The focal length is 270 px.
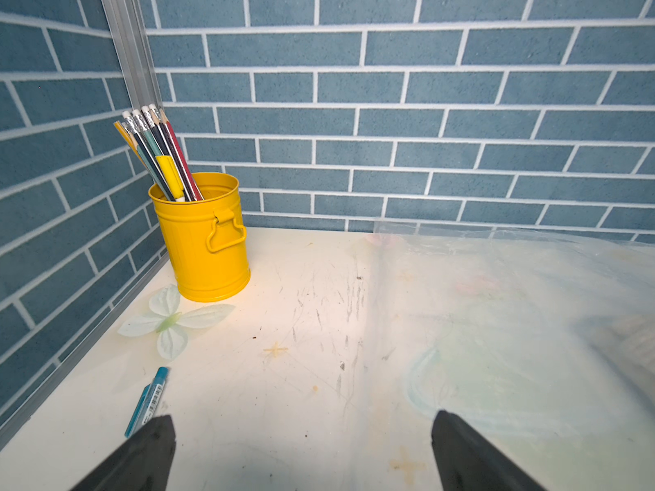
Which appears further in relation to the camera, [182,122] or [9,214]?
[182,122]

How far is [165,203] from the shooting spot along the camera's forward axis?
25.7 cm

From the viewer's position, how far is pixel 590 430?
0.727 feet

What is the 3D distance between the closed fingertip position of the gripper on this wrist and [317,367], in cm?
16.7

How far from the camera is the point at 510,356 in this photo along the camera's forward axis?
0.903 feet

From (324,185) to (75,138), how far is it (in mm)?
334

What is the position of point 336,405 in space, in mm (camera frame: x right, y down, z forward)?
(6, 124, 221)

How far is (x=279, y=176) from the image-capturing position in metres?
0.468

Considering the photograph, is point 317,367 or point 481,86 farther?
point 481,86

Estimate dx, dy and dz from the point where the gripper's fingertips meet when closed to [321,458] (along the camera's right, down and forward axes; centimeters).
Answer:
(0.4, 8.7, 9.8)

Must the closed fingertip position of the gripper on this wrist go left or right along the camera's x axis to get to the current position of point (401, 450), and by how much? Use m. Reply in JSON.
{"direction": "right", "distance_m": 0.062}

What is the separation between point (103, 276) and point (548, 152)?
25.12 inches

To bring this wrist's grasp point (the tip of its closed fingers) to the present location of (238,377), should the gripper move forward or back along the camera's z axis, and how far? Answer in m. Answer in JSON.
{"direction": "forward", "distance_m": 0.145}

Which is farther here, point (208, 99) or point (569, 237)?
point (569, 237)

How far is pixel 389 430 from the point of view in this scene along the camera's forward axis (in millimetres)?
208

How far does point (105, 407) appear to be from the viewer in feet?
0.676

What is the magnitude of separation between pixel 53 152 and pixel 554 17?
1.918 ft

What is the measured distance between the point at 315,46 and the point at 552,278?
42.5 centimetres

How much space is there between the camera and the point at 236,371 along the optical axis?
24.1 centimetres

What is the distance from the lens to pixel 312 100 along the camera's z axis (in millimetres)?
415

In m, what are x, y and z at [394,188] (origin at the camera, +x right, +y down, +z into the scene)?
(0.107, -0.085, 0.469)

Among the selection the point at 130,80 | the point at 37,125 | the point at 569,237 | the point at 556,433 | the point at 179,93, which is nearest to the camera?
the point at 556,433

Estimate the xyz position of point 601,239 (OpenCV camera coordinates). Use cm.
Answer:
(44.4, -0.8, 49.5)

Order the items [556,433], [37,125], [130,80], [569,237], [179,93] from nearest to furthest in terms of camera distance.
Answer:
[556,433]
[37,125]
[130,80]
[179,93]
[569,237]

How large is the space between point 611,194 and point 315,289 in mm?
471

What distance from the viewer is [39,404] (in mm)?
207

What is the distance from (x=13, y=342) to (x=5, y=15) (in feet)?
0.919
